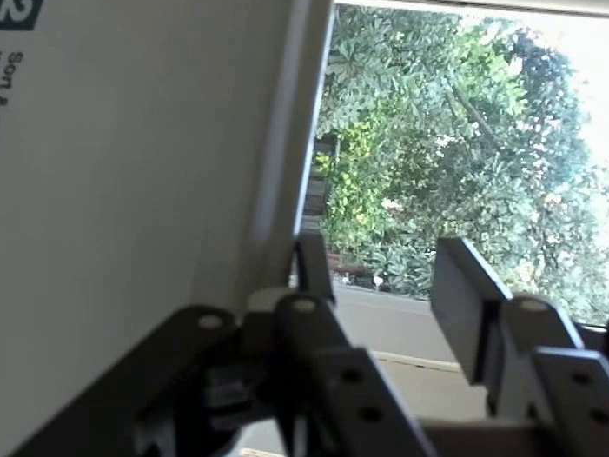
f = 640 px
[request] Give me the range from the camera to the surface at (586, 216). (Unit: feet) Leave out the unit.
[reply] 8.9
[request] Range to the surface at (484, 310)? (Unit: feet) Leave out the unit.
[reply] 0.4
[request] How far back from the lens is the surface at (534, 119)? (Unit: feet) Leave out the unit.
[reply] 8.8
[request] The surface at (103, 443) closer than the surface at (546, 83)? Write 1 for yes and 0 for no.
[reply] 1
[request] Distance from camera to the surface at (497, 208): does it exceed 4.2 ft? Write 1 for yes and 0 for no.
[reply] 1
